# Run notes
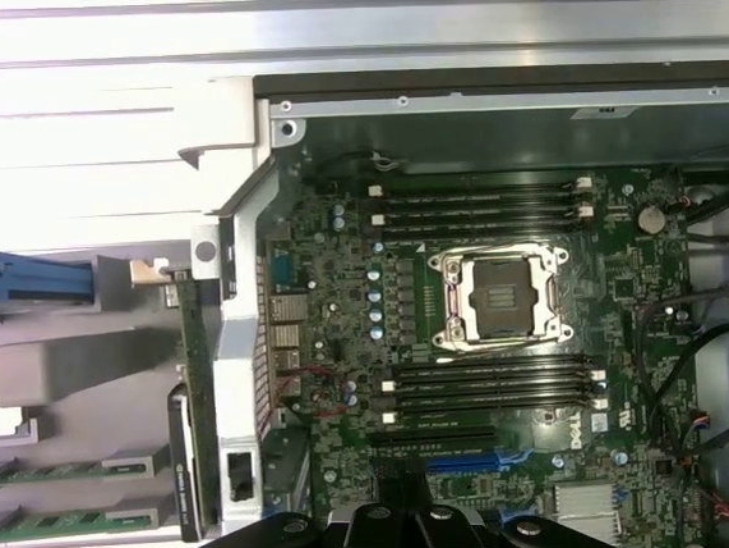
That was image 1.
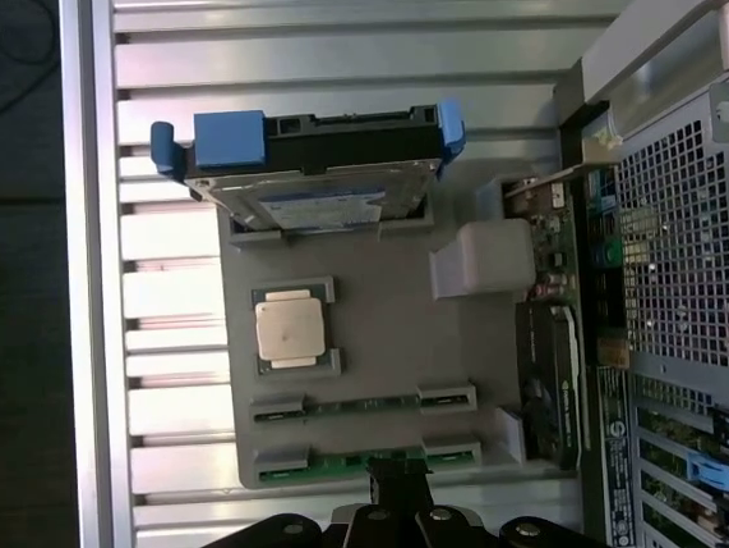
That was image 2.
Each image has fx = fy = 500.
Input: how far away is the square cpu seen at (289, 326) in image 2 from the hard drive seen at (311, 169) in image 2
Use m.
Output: Around 0.151 m
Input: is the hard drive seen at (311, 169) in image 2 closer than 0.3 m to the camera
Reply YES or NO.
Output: YES
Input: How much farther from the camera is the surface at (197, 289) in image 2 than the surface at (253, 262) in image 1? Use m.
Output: 0.121 m
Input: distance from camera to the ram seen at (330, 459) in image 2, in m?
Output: Around 0.327 m
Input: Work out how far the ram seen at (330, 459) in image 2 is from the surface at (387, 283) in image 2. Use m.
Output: Around 0.123 m
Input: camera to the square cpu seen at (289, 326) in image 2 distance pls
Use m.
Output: Around 0.325 m
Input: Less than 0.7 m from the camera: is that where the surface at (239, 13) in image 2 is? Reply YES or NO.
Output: YES
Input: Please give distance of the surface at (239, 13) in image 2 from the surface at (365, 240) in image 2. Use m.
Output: Around 0.185 m
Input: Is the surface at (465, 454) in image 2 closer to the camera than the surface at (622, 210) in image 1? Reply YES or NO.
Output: YES
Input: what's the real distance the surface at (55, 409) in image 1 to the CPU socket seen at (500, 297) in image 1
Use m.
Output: Around 0.334 m
